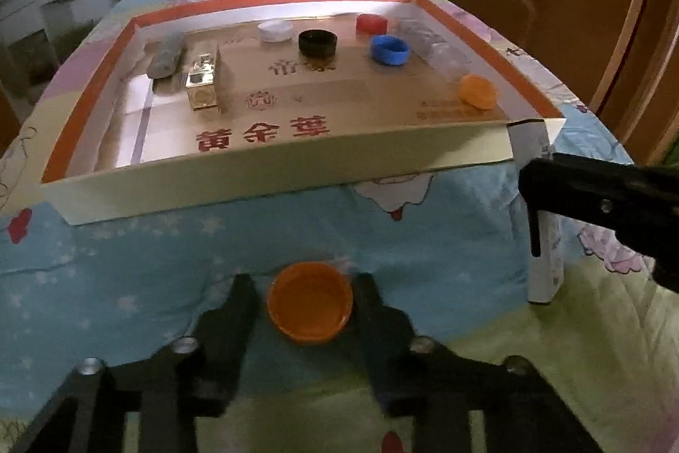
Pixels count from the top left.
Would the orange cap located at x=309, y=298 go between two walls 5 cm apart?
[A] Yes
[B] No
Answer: [A] Yes
